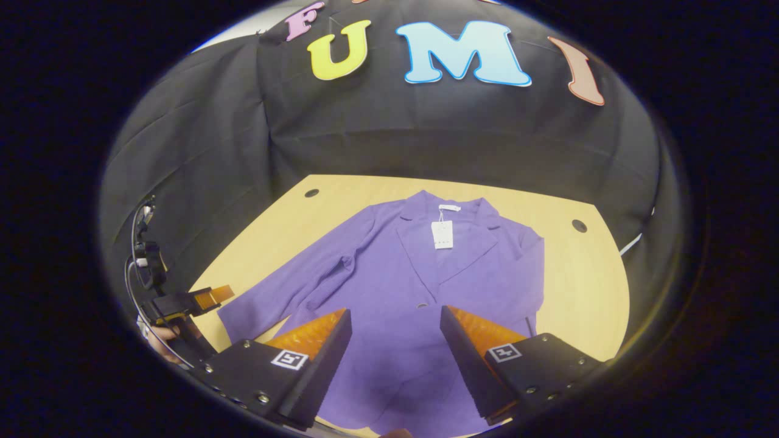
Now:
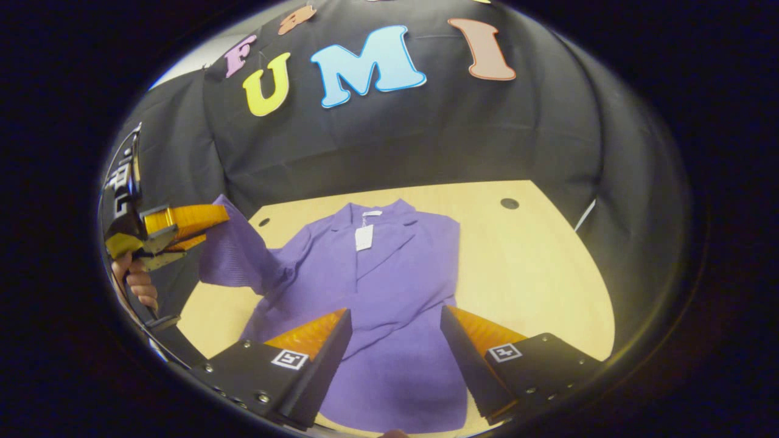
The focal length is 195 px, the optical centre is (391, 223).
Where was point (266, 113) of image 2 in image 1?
[333, 77]
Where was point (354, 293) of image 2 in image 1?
[433, 299]
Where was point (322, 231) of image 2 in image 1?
[390, 217]
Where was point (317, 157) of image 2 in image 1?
[389, 133]
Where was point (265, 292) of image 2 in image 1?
[315, 282]
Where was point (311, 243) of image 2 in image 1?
[377, 229]
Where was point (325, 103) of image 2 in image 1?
[409, 78]
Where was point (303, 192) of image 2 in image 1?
[361, 168]
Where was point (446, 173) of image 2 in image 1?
[523, 179]
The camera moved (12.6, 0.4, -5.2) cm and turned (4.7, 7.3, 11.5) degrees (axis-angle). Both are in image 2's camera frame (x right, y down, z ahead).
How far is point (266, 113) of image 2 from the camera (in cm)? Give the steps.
Match in image 1: (333, 77)
Lens distortion: too large to triangulate
Depth by eye ≈ 53.7 cm
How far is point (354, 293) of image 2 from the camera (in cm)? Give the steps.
Match in image 1: (433, 299)
Lens distortion: too large to triangulate
Depth by eye ≈ 32.5 cm
